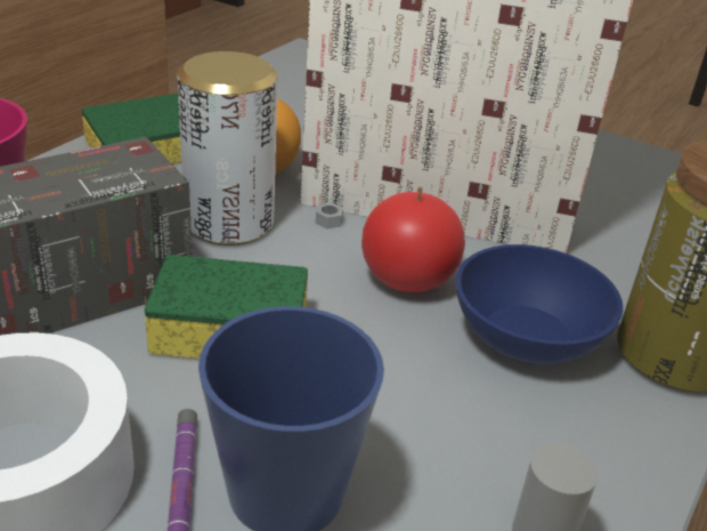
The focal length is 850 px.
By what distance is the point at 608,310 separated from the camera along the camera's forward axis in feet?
1.74

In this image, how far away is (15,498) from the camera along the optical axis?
0.35 m

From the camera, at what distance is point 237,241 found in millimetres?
599

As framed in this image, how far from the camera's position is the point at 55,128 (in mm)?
980

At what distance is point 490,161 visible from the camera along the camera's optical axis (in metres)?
0.60

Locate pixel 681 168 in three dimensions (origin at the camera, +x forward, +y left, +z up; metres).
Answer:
(0.467, -0.178, 0.053)

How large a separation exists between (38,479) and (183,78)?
28.2cm

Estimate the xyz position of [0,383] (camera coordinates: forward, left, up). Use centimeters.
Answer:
(43.1, 18.2, -6.0)

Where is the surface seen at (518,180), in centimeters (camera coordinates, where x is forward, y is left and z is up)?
(60.2, -11.6, 6.0)

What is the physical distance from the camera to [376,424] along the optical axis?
1.548ft

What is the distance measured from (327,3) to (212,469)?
31.3 centimetres

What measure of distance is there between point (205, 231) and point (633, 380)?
0.30 meters

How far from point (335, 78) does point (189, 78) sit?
0.11 metres

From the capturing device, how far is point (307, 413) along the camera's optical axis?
1.432 feet

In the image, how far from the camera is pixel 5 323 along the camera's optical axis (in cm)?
49.0

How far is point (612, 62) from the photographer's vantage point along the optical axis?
541 mm
